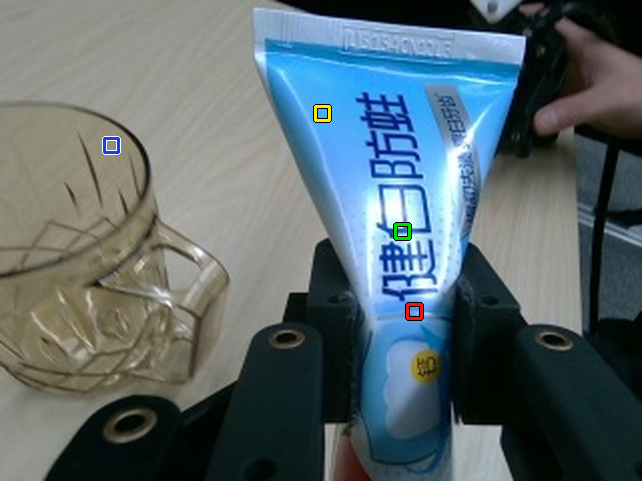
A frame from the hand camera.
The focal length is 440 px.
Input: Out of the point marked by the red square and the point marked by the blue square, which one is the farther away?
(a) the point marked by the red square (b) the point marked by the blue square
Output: (b)
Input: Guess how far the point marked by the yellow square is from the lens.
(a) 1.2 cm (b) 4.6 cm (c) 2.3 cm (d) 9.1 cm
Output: (d)
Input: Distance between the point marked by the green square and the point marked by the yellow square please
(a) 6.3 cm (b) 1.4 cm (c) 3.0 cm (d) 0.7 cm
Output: (c)
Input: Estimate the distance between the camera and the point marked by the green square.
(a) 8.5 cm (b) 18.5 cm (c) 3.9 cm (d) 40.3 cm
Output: (a)
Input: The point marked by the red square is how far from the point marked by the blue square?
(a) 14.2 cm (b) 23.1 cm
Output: (a)
